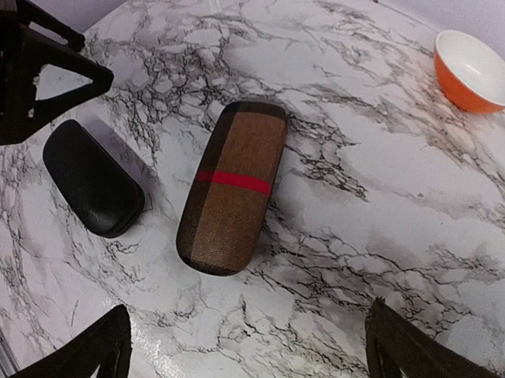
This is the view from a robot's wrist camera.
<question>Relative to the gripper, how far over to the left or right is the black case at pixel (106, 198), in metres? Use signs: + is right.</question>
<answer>-0.122</answer>
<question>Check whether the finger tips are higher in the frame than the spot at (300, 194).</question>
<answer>no</answer>
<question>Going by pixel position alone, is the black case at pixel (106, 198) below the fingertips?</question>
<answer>no</answer>
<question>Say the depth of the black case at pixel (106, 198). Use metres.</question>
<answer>0.215</answer>
